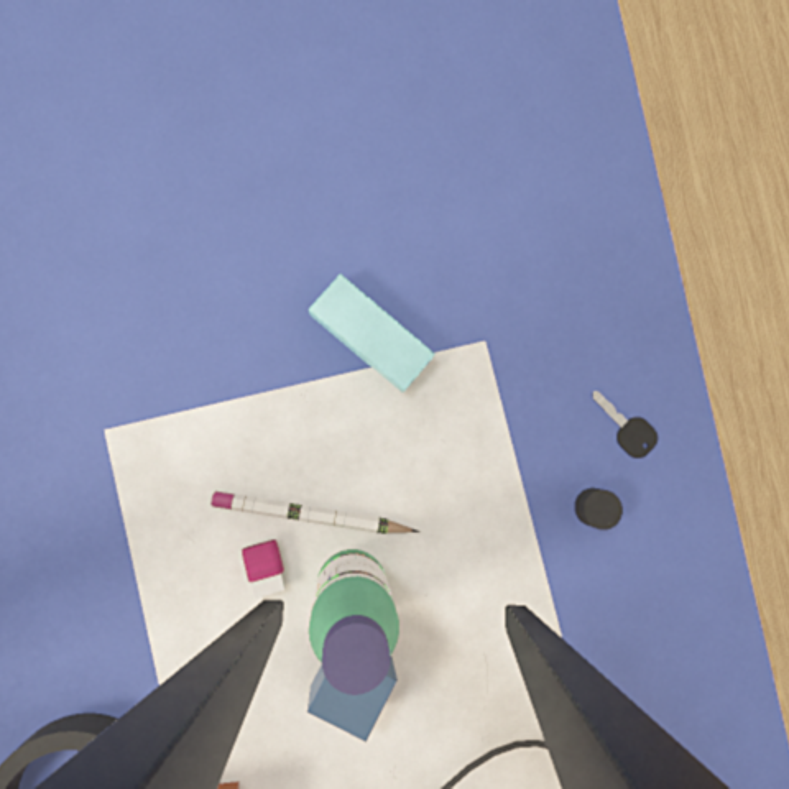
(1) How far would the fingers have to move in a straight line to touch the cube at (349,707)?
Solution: about 22.1 centimeters
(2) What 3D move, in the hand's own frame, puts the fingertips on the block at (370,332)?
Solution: 1.7 centimeters left, 9.8 centimeters up and 22.4 centimeters forward
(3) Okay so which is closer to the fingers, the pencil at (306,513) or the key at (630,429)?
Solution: the pencil
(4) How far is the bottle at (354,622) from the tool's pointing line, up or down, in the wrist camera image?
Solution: 4.1 centimeters down
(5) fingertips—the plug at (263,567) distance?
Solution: about 22.9 centimeters
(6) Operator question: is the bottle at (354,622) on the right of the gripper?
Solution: no
